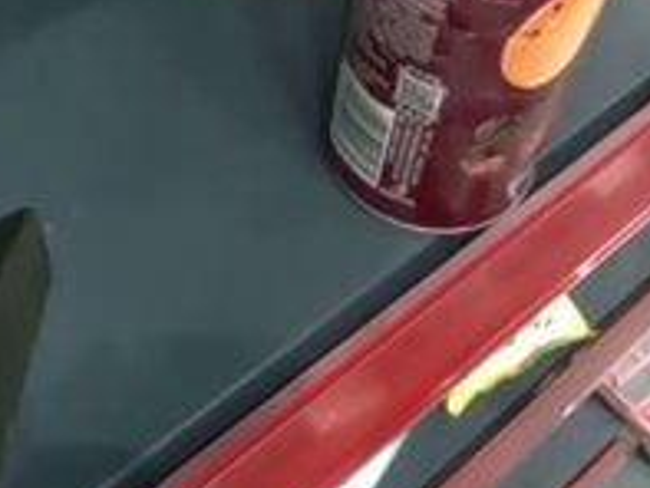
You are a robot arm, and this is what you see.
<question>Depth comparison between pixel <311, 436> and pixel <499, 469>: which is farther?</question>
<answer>Pixel <499, 469>.</answer>
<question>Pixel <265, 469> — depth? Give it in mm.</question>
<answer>289 millimeters.</answer>
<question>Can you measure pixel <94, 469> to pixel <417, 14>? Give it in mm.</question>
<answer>138 millimeters.</answer>
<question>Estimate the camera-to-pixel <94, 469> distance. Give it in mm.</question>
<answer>274 millimeters.</answer>
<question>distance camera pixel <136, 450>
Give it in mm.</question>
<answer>278 millimeters.</answer>
